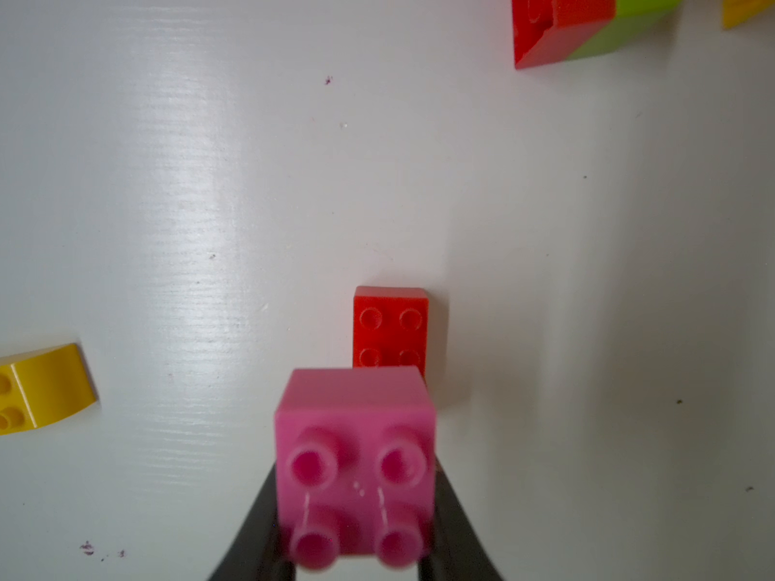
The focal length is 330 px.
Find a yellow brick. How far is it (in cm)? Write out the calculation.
Location: (10, 394)
Opposite edges: (12, 356), (27, 430)
Size in the image = √((27 − 12)² + (430 − 356)²) = 76 px
Real size ≈ 3.3 cm
Distance from the camera = focal length × real size ÷ size in the image = 330 × 3.3 ÷ 76 = 14.3 cm
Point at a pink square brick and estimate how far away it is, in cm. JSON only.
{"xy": [353, 418], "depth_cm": 6.4}
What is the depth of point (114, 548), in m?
0.187
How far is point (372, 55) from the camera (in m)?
0.132
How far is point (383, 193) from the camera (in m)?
0.142
